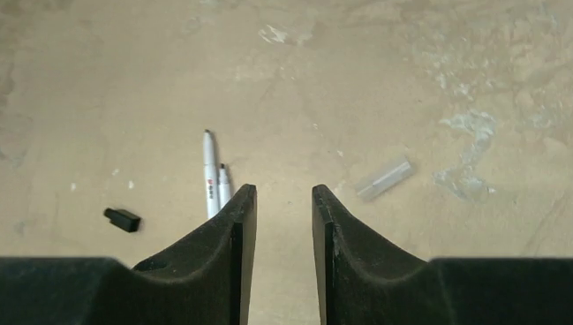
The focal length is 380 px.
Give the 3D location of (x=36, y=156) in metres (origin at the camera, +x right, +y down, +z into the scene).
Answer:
(-0.256, -0.006, 0.387)

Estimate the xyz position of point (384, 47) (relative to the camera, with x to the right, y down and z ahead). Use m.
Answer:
(0.069, -0.081, 0.265)

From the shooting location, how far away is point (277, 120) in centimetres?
29.2

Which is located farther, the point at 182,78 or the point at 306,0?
the point at 182,78

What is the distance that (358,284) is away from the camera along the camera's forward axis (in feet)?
0.210

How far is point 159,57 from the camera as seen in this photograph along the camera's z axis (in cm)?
33.6

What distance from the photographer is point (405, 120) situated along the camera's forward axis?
25.8 cm

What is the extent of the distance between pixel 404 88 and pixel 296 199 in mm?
110

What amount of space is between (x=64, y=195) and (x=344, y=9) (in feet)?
1.018

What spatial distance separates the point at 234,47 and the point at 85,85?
165 mm

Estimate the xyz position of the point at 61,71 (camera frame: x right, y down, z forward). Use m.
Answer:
(-0.228, -0.091, 0.381)

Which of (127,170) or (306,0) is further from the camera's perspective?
(127,170)

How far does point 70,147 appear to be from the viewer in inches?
14.58

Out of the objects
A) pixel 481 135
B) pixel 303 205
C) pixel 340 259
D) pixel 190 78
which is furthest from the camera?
pixel 190 78

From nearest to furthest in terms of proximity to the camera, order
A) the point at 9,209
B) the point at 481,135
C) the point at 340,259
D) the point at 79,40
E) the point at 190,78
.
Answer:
the point at 340,259, the point at 481,135, the point at 190,78, the point at 79,40, the point at 9,209

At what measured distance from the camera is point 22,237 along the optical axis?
15.30 inches

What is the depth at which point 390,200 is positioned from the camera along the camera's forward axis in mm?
259

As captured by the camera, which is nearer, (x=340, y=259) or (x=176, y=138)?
(x=340, y=259)

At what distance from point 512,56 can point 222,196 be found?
0.737 ft

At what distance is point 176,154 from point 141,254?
93 mm

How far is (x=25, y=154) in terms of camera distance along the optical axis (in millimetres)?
394

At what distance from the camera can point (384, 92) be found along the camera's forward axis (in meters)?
0.264

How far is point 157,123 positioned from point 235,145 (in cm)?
8.1
